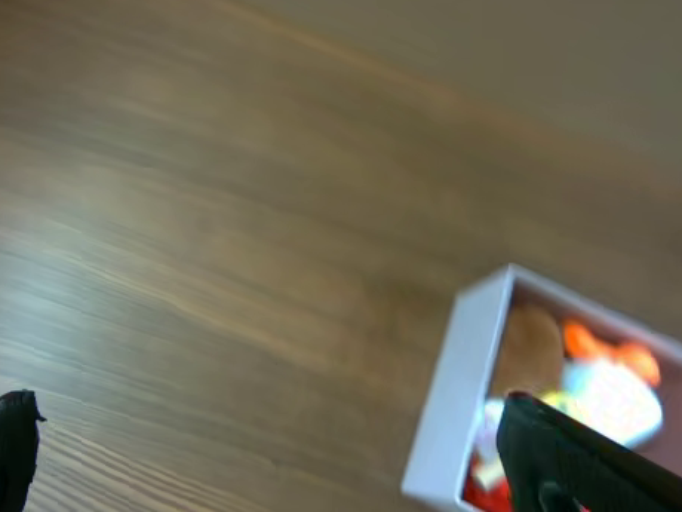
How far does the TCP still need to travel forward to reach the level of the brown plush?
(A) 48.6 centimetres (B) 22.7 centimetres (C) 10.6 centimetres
(B)
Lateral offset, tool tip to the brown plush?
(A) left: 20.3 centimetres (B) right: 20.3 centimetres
(B)
